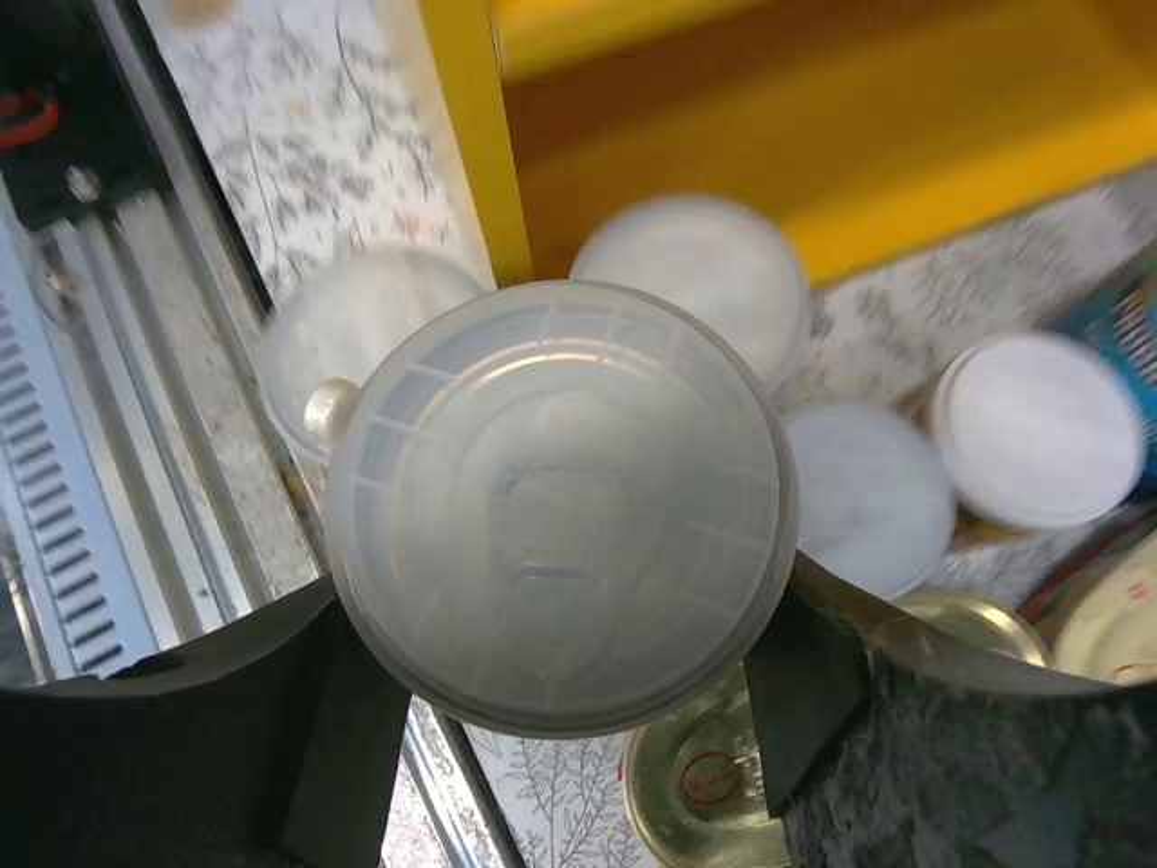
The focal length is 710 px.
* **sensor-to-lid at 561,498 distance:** 3.9 inches
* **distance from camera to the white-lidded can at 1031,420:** 8.9 inches
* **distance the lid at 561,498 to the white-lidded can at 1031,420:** 7.7 inches
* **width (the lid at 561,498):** 2.6 inches
